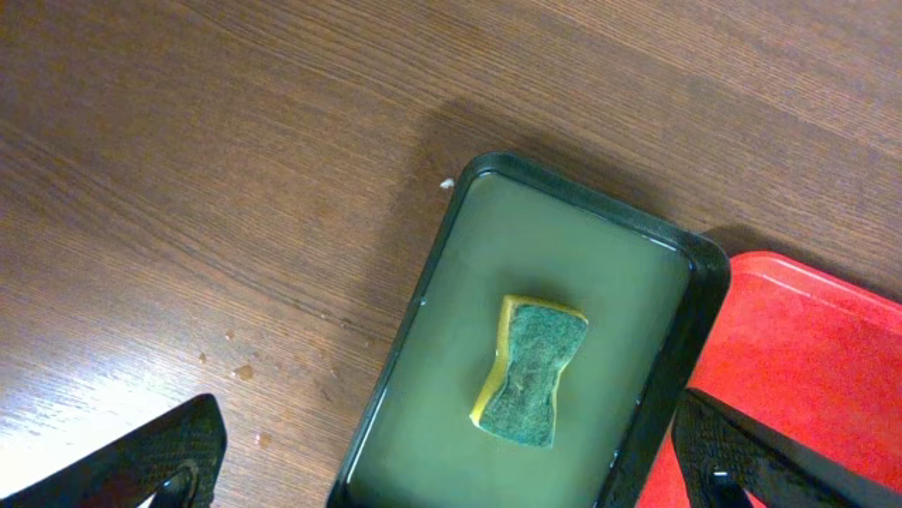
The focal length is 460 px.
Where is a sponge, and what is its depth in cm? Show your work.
Position in the image: (533, 370)
Opposite edges: (509, 440), (548, 302)
Apparent size = sqrt((548 - 509)^2 + (440 - 302)^2) = 143 px
True size: about 9.5 cm
Distance = focal length * true size / apparent size = 460 * 9.5 / 143 = 30.6 cm
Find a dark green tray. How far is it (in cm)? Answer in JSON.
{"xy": [620, 297], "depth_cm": 32.7}
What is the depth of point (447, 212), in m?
0.30
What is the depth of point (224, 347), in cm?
32.6
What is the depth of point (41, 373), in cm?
32.2
